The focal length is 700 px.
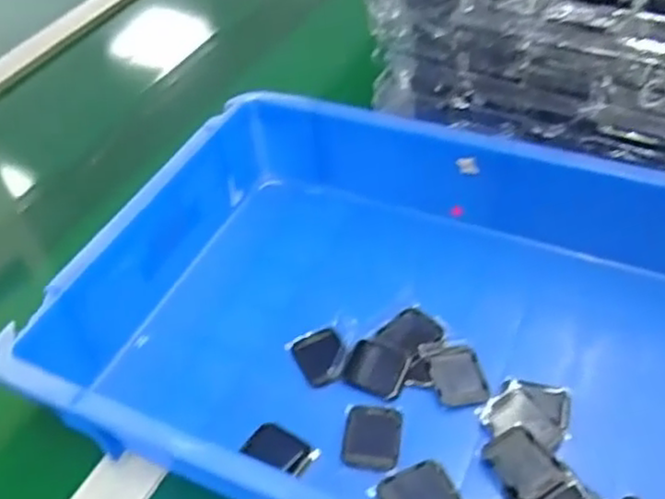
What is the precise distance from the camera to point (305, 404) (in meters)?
0.434

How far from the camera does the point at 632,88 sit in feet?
1.525

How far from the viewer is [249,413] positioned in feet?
1.412

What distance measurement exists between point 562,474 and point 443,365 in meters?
0.094

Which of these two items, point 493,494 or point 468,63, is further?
point 468,63

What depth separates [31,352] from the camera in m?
0.406

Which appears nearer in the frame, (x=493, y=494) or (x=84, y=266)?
(x=493, y=494)

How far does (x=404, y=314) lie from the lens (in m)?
0.469

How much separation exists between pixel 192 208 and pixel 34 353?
0.525 feet

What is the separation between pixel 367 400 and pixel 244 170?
228 mm

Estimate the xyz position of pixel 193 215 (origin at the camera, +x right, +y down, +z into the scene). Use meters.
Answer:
(-0.103, -0.025, 0.523)

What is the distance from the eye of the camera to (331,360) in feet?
1.499

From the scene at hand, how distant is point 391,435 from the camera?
413mm

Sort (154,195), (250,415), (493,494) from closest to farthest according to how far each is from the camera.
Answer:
(493,494), (250,415), (154,195)

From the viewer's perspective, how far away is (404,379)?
43.6 cm

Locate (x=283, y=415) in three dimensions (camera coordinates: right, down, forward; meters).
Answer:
(-0.030, 0.101, 0.429)

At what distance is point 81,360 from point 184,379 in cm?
6.5

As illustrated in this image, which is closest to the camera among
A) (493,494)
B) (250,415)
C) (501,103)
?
(493,494)

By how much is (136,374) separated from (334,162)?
8.93 inches

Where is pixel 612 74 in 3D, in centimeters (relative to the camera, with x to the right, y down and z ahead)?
(18.5, -11.6, 46.6)

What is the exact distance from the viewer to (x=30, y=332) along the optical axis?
404mm

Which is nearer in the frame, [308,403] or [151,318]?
[308,403]
